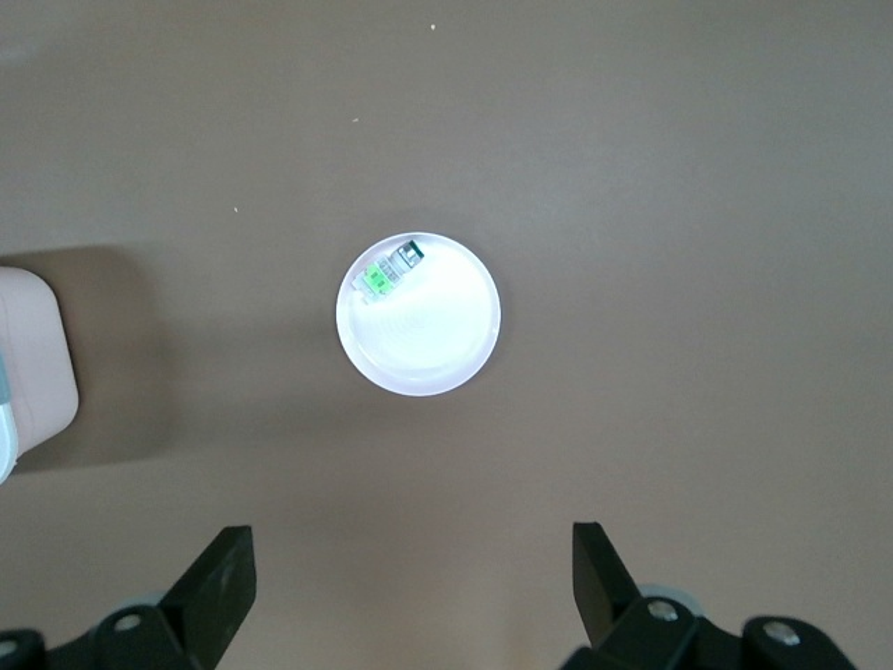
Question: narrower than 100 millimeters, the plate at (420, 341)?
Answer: No.

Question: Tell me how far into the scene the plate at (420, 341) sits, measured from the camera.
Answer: 24.6 inches.

